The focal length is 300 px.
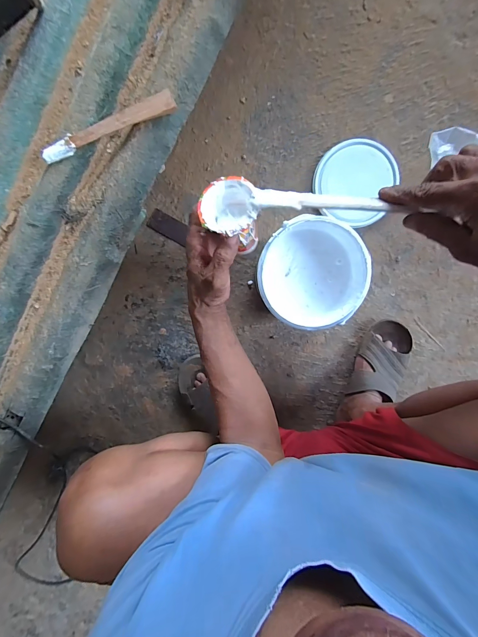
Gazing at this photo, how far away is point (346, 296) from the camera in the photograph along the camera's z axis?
55.6 centimetres

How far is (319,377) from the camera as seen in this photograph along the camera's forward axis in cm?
70.9

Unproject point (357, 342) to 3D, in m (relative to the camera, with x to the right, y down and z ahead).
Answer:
(0.274, 0.055, 0.689)

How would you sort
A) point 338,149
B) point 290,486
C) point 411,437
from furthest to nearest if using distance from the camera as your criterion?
point 338,149 > point 411,437 > point 290,486

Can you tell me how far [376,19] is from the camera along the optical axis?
588 millimetres

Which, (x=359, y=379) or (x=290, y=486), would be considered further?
(x=359, y=379)

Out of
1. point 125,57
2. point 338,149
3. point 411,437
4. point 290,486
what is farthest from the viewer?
point 338,149

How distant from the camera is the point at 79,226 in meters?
0.482

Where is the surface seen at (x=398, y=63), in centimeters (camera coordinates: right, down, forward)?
(32.0, -51.3, 59.9)

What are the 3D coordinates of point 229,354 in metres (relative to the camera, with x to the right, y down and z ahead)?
(-0.013, 0.051, 0.421)

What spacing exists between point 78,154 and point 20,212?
0.131 metres

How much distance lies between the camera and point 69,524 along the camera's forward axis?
0.966ft

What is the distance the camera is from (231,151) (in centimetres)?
63.9

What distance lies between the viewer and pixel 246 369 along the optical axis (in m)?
0.433

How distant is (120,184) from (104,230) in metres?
0.075

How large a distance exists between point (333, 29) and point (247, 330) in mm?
638

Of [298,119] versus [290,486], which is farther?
[298,119]

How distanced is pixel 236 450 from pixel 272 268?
0.322 meters

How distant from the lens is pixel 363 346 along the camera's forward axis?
663 mm

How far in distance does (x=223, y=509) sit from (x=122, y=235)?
41.6 cm

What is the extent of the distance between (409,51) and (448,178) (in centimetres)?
52.4

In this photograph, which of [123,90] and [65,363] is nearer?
[123,90]

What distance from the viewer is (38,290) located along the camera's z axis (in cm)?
49.6
